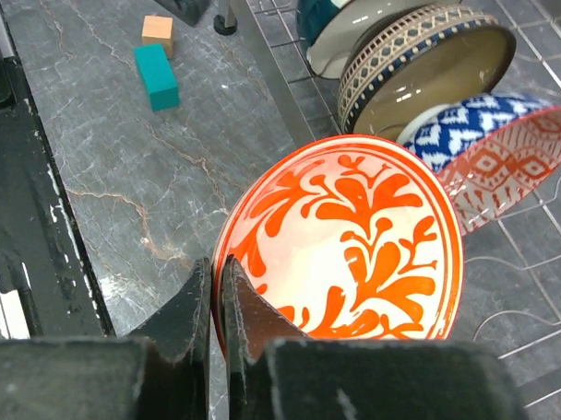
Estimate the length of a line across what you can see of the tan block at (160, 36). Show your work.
Actual size ≈ 2.6 cm
Endpoints: (142, 36), (173, 36)
Size in the image = 173 - 142 = 31 px
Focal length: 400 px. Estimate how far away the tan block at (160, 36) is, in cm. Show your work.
Distance = focal length * actual size / size in the image = 400 * 2.6 / 31 = 33.5 cm
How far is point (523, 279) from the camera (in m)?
0.318
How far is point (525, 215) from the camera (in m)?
0.339
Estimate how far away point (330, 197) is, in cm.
18.1
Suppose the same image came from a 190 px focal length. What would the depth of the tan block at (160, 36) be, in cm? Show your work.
Distance = focal length * actual size / size in the image = 190 * 2.6 / 31 = 15.9 cm
